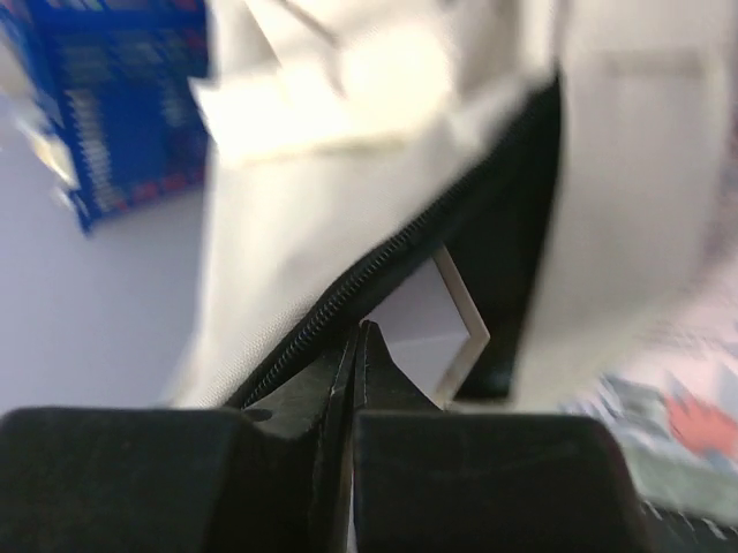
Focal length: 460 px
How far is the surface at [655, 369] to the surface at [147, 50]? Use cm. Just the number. 47.5
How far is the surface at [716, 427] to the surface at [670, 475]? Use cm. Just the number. 6.9
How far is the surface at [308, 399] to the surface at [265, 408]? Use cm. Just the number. 0.8
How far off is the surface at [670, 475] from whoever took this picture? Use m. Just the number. 0.248
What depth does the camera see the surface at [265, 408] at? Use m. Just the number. 0.077
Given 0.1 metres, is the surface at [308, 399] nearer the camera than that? yes
